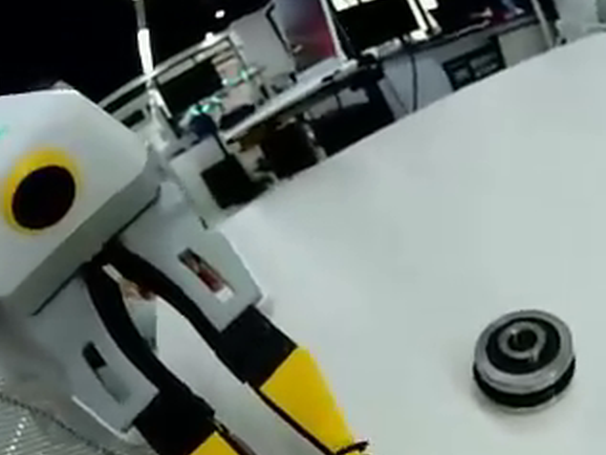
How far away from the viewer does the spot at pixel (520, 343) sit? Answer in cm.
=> 13.7 centimetres.
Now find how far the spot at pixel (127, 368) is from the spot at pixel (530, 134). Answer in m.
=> 0.399 metres.
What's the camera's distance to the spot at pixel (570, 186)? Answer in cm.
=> 24.7 centimetres.
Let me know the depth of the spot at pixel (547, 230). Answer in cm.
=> 21.8 centimetres.
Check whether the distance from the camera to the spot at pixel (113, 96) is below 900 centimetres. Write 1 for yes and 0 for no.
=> 1
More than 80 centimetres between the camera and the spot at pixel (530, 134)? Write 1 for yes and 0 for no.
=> 0
